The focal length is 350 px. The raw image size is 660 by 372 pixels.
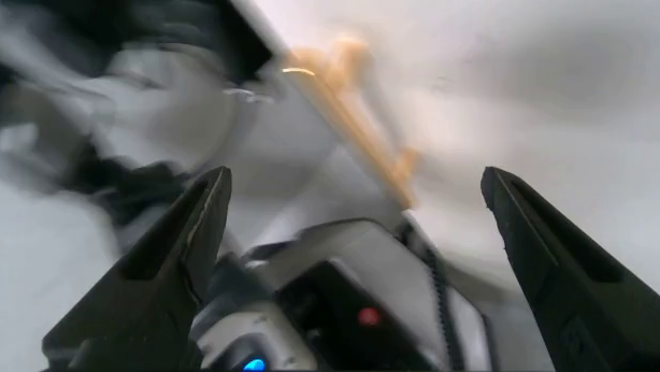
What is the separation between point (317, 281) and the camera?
2.553 ft

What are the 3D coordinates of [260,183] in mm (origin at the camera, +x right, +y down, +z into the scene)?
(-175, -7, 896)

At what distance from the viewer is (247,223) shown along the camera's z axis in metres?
0.947

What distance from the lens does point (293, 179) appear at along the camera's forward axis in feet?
3.126

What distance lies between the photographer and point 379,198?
0.844 metres

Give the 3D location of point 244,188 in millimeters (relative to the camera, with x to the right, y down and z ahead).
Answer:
(-212, 6, 876)

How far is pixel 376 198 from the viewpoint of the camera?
847 mm

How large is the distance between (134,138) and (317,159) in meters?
0.448

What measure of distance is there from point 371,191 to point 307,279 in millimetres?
255

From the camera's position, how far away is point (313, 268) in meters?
0.817

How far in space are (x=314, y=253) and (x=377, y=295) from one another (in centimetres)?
17.7

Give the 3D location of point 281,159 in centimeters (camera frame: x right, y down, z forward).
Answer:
(-12.3, -6.7, 88.8)

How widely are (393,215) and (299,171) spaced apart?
28.7 cm

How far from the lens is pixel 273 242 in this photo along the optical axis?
0.953 meters

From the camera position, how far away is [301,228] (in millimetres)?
926

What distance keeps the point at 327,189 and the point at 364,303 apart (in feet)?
1.009

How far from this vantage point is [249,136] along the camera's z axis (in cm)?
80.2
